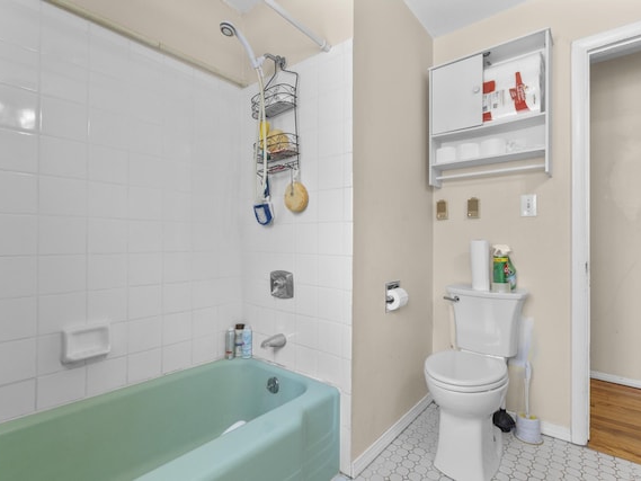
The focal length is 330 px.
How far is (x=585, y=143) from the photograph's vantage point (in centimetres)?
163

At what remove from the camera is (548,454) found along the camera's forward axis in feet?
5.11

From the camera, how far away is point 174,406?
1.53 meters

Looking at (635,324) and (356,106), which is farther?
(635,324)

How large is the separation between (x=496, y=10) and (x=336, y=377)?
2.17 m

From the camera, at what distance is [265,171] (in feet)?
5.26

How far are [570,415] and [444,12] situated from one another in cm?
228

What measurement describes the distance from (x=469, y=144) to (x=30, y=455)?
235 centimetres

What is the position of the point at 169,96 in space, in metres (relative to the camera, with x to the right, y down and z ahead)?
(-0.72, -0.69, 1.60)

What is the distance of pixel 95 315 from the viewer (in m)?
1.36

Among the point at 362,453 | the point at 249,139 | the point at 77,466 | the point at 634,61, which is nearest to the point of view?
the point at 77,466

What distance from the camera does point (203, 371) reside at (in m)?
1.65

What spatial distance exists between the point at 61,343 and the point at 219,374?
696 mm

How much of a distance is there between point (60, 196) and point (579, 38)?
8.11 feet

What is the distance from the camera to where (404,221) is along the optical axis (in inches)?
72.1

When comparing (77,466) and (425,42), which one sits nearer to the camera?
(77,466)

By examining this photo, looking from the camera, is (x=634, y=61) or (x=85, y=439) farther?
(x=634, y=61)

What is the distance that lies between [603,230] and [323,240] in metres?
2.21

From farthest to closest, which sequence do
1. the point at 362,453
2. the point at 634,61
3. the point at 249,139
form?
the point at 634,61, the point at 249,139, the point at 362,453

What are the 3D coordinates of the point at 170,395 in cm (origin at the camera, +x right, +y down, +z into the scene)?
(-68, 70, 152)

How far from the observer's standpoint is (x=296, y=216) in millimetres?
1651

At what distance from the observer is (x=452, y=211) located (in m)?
2.06

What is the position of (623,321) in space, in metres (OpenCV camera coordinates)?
(2.14, 0.57, 2.30)
